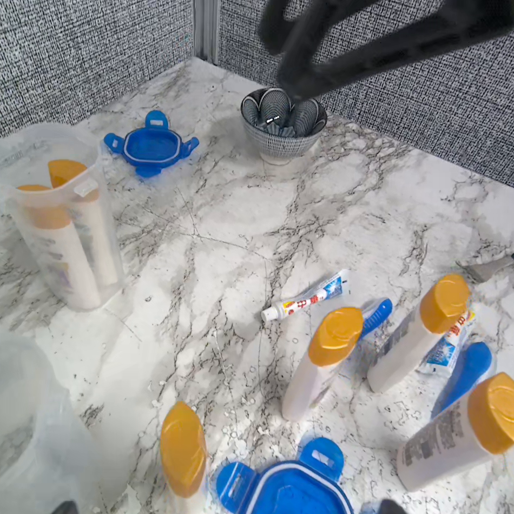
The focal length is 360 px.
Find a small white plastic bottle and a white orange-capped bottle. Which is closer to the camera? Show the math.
Small white plastic bottle: pixel (484, 423), depth ~ 20.3 cm
White orange-capped bottle: pixel (184, 455), depth ~ 17.6 cm
Comparison: 17.6 < 20.3
Answer: white orange-capped bottle
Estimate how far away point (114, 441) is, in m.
0.287
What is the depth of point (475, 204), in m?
0.485
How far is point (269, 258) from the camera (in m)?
0.405
